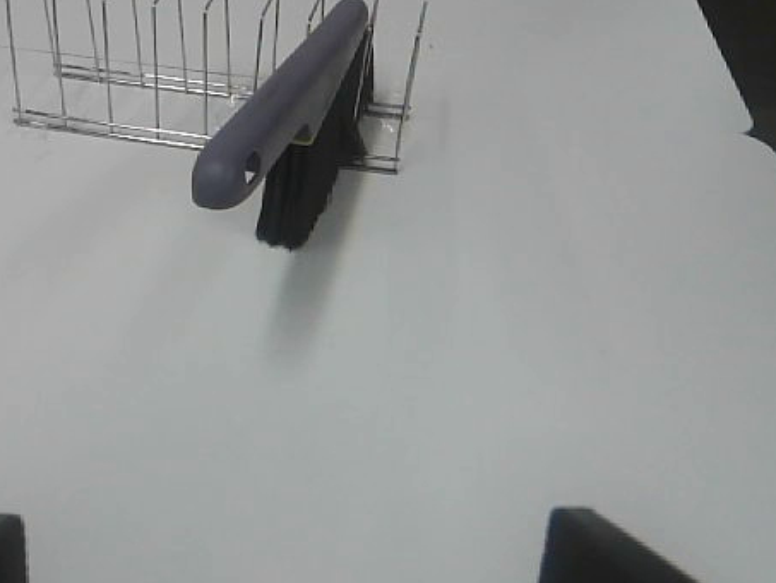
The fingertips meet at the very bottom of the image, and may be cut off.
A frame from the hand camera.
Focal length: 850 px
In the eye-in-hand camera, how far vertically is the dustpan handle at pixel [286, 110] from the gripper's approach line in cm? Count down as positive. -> -2.7
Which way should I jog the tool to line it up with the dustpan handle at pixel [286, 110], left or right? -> right
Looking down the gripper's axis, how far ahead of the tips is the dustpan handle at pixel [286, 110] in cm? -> 37.1
